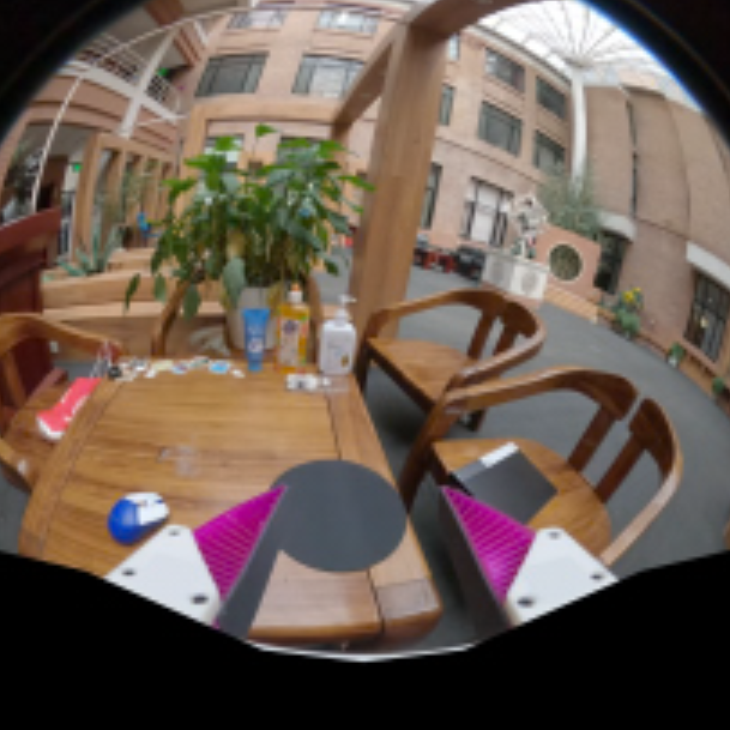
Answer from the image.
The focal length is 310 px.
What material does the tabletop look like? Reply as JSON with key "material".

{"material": "wood"}

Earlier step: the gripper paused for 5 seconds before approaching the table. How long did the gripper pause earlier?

The gripper paused for 5 seconds.

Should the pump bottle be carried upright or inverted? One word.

Upright

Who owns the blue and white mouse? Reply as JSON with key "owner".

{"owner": "can't tell from the photo"}

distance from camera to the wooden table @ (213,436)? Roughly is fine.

21 inches

